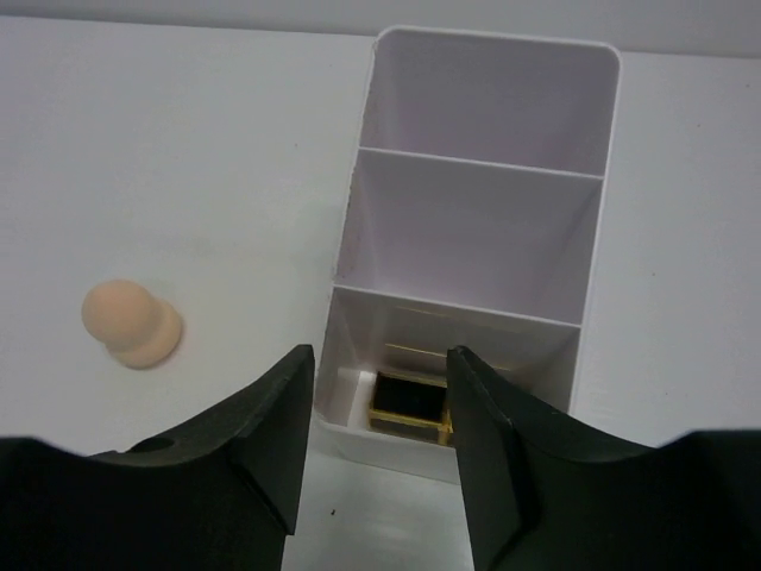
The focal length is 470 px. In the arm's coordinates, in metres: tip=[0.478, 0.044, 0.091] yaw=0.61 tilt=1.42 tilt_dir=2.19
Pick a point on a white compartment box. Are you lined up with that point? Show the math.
White compartment box: pixel (479, 177)
Where the gripper would land if lowered straight down: (393, 430)
Gap right in the image ≈ 0.039 m
Gap up in the image ≈ 0.073 m
Image right, in the arm's axes = (cos(yaw), sin(yaw)) = (cos(0.61), sin(0.61)) = (0.820, 0.573)
Image up, in the arm's axes = (-sin(yaw), cos(yaw)) = (-0.573, 0.820)
Move = gap right × image right + gap up × image up = 0.039 × (0.820, 0.573) + 0.073 × (-0.573, 0.820) = (-0.010, 0.082) m
Target = tip + move = (0.478, 0.044) + (-0.010, 0.082) = (0.468, 0.126) m
Length of the move = √((-0.010)² + 0.082²) = 0.083 m
Lined up (within 0.02 m)? 0.083 ≥ 0.02, so no
